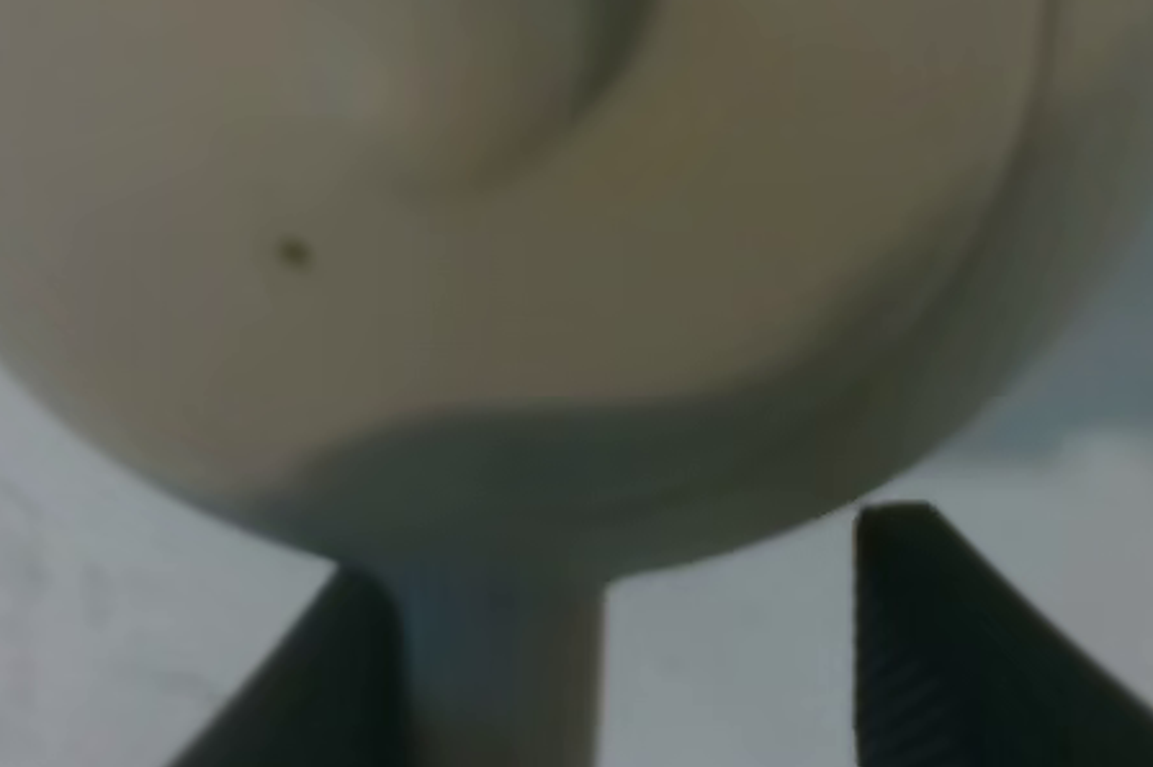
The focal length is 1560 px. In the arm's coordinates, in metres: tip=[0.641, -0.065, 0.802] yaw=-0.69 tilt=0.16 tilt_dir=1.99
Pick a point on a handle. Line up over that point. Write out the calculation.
Handle: pixel (498, 683)
Going straight down, the gripper lands at: (607, 583)
Gap right in the image ~ -0.005 m
Gap up in the image ~ 0.002 m
Image right, in the arm's axes = (cos(yaw), sin(yaw)) = (cos(-0.69), sin(-0.69)) = (0.771, -0.637)
Image up, in the arm's axes = (-sin(yaw), cos(yaw)) = (0.637, 0.771)
Move = gap right * image right + gap up * image up = -0.005 * (0.771, -0.637) + 0.002 * (0.637, 0.771) = (-0.003, 0.005) m
Target = tip + move = (0.641, -0.065) + (-0.003, 0.005) = (0.638, -0.060) m
Distance to move = sqrt((-0.003)**2 + 0.005**2) = 0.006 m
Lined up before the move (within 0.02 m)? 0.006 < 0.02, so yes
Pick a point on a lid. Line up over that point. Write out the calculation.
Lid: pixel (469, 65)
Going straight down, the gripper lands at: (607, 583)
Gap right in the image ~ -0.008 m
Gap up in the image ~ 0.044 m
Image right, in the arm's axes = (cos(yaw), sin(yaw)) = (cos(-0.69), sin(-0.69)) = (0.771, -0.637)
Image up, in the arm's axes = (-sin(yaw), cos(yaw)) = (0.637, 0.771)
Move = gap right * image right + gap up * image up = -0.008 * (0.771, -0.637) + 0.044 * (0.637, 0.771) = (0.022, 0.039) m
Target = tip + move = (0.641, -0.065) + (0.022, 0.039) = (0.663, -0.026) m
Distance to move = sqrt(0.022**2 + 0.039**2) = 0.045 m
Lined up before the move (within 0.02 m)? 0.045 >= 0.02, so no
